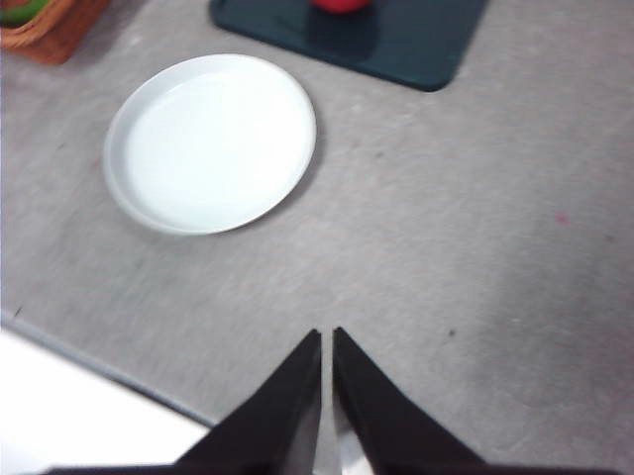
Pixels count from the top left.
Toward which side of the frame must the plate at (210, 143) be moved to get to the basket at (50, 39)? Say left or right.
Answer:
left
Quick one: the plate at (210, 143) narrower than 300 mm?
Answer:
yes
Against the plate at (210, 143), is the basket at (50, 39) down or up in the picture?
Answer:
up
